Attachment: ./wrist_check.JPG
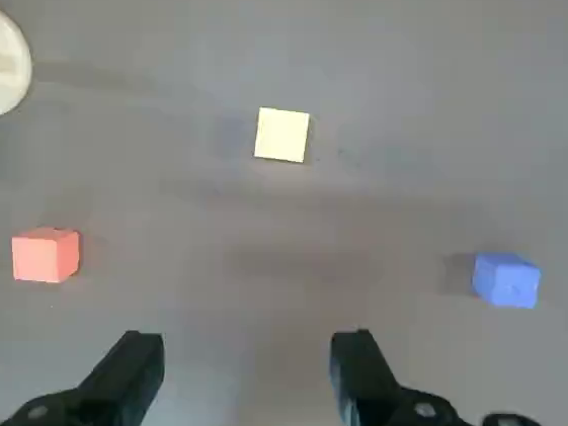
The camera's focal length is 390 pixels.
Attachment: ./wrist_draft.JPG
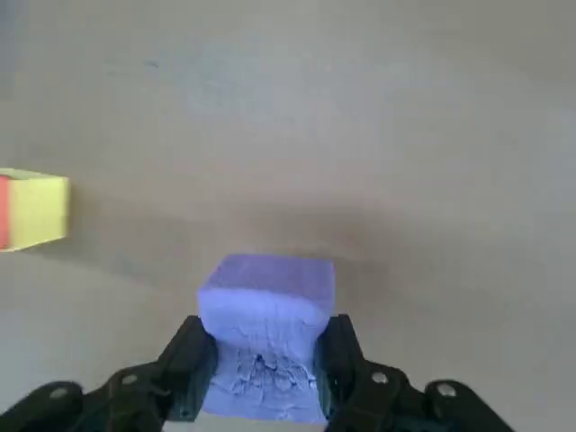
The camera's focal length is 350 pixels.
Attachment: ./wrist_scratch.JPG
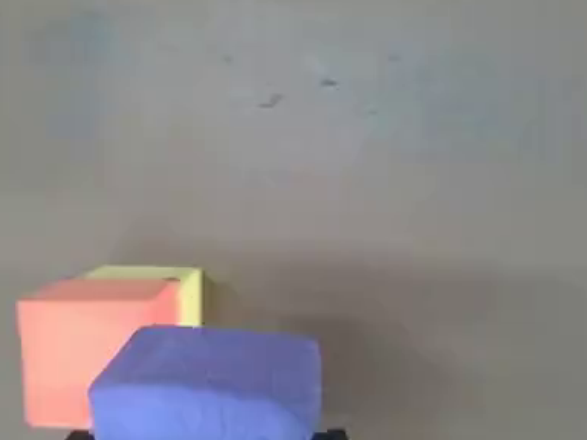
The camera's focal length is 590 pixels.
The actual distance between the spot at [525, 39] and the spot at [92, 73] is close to 25.5 centimeters.
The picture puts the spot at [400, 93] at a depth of 35.8 centimeters.
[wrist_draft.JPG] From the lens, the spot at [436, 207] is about 29.6 centimeters away.
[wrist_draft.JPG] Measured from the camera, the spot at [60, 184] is 32.3 centimeters away.
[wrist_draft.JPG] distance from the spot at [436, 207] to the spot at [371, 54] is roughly 13.8 centimeters
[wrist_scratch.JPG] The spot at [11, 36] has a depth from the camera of 36.3 centimeters.
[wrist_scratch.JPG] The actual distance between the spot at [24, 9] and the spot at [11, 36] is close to 1.8 centimeters.
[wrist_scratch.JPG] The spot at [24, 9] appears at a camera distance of 36.2 centimeters.
